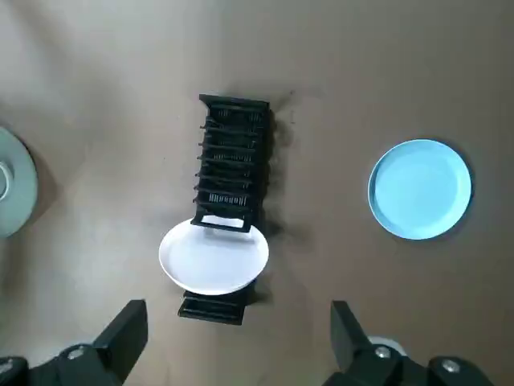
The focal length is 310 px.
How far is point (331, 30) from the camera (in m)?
0.568
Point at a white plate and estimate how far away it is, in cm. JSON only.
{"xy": [213, 259], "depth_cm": 54.3}
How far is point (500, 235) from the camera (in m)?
0.586
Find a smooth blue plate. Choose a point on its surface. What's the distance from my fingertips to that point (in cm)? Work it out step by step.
Where the fingertips would meet: at (241, 303), depth: about 15.6 cm
Smooth blue plate: at (419, 189), depth: about 58.5 cm
Forward = object depth - fingertip depth = 58.5 - 15.6 = 42.9 cm
Right of the fingertips: about 31.4 cm
Down from the fingertips: about -6.4 cm
Distance = sqrt(forward^2 + right^2 + down^2) = sqrt(42.9^2 + 31.4^2 + (-6.4)^2) = 53.5 cm
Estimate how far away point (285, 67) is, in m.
0.582
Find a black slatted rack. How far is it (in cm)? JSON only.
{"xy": [233, 153], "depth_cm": 56.7}
